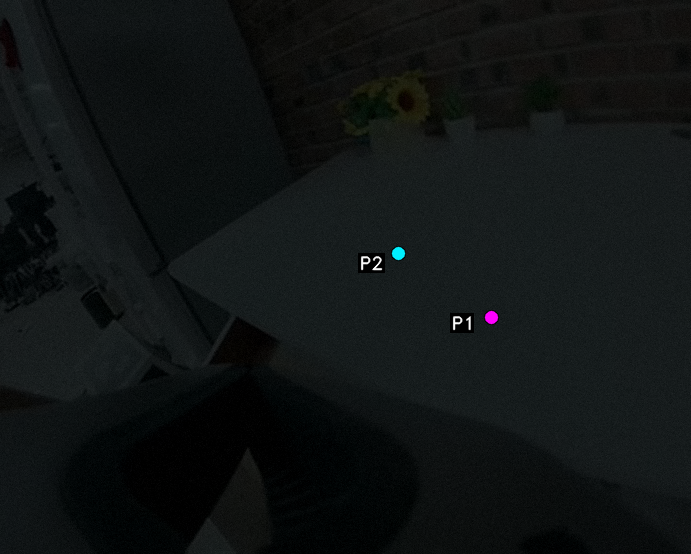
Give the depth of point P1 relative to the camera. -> About 22.7 centimetres.
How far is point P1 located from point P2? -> About 12.0 centimetres.
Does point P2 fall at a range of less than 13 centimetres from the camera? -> No.
